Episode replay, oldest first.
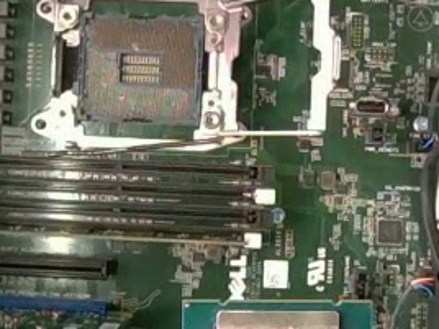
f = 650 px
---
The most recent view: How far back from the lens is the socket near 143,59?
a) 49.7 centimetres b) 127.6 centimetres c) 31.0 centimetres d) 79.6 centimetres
c
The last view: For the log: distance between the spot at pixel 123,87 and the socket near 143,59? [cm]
1.6 centimetres
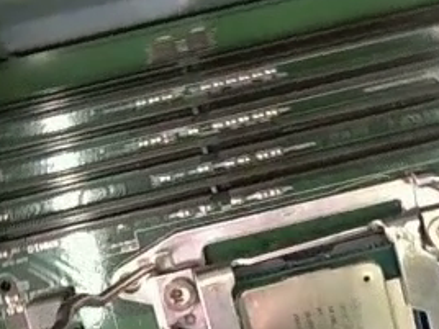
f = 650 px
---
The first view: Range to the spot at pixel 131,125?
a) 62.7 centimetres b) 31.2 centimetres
b
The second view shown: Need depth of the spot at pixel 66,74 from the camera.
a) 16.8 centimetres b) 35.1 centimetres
a
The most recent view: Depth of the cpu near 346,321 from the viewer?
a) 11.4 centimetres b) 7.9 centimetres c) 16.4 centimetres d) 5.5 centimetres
c
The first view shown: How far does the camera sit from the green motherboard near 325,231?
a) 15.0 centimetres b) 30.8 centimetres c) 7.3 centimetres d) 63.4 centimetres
b
